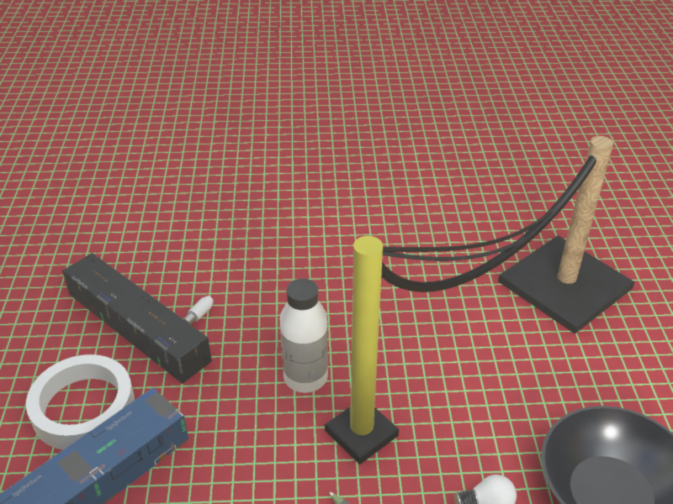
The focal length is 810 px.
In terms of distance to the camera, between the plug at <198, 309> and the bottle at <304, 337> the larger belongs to the plug.
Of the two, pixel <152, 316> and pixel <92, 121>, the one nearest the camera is pixel <152, 316>.
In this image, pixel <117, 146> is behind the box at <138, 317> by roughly 31 cm.
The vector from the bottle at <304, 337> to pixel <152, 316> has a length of 18 cm.
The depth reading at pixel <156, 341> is 83 cm.
